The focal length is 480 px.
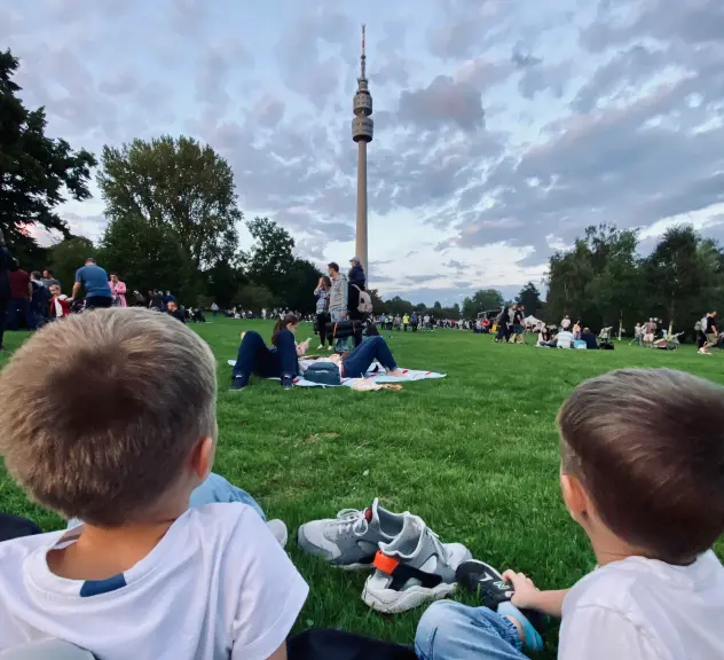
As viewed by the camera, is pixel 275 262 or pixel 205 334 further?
pixel 275 262

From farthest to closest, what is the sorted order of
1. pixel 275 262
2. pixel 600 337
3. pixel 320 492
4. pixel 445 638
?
pixel 275 262
pixel 600 337
pixel 320 492
pixel 445 638

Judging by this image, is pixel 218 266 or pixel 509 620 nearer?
pixel 509 620

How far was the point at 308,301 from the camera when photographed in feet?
255

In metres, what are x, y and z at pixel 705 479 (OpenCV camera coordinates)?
(0.67, 0.29, 0.94)

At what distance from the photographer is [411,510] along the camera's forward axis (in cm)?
264

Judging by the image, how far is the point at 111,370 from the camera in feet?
2.94

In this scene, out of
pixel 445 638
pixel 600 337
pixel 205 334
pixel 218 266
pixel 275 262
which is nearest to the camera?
pixel 445 638

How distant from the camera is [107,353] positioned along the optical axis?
91 centimetres

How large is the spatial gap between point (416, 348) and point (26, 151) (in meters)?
25.9

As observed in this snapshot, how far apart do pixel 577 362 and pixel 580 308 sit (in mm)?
44886

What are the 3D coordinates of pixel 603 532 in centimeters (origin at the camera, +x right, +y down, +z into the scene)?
(56, 47, 111)

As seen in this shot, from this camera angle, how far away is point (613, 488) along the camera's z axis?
1033mm

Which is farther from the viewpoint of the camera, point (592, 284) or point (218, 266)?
point (218, 266)

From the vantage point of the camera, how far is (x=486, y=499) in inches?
110

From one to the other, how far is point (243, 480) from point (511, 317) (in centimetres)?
2128

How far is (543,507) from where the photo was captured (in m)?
2.72

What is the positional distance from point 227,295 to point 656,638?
213ft

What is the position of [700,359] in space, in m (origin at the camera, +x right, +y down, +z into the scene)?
(10.49, 0.90, 14.91)

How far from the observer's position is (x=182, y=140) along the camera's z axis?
48594mm

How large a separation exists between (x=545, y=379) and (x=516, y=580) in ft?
21.1

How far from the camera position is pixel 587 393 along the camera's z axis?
1129mm

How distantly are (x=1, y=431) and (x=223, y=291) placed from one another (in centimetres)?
6389
